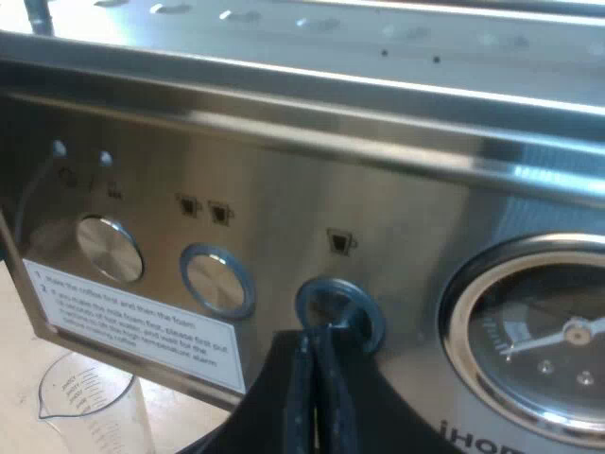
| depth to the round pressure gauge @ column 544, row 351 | 10.6 centimetres |
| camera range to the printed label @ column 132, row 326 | 15.7 centimetres |
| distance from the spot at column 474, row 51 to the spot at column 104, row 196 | 8.5 centimetres |
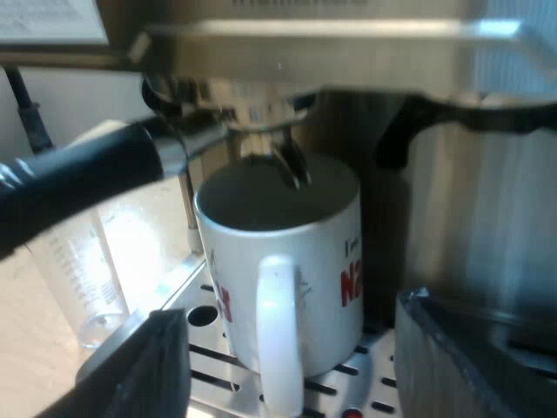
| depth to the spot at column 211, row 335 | 31.1 centimetres |
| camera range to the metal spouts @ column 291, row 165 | 24.4 centimetres |
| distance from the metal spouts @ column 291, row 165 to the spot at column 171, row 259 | 25.5 centimetres |
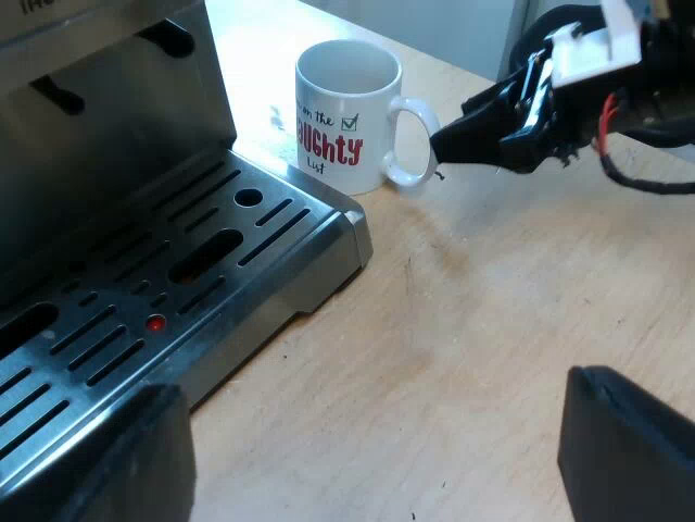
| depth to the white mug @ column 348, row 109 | 47.1 centimetres |
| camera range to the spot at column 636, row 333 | 45.4 centimetres |
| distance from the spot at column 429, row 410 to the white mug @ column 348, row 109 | 21.8 centimetres |
